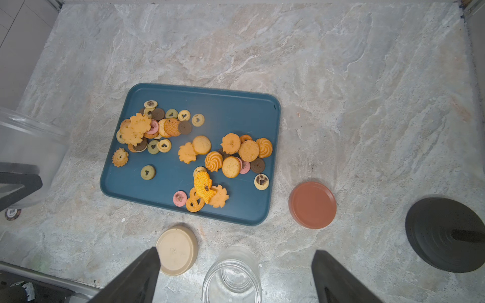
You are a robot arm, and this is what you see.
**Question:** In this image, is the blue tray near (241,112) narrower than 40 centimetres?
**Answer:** Yes.

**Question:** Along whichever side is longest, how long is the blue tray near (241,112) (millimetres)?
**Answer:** 391 millimetres.

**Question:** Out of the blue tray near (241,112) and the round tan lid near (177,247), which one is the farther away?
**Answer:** The blue tray.

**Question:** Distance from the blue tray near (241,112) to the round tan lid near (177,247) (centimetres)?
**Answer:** 29.7 centimetres.

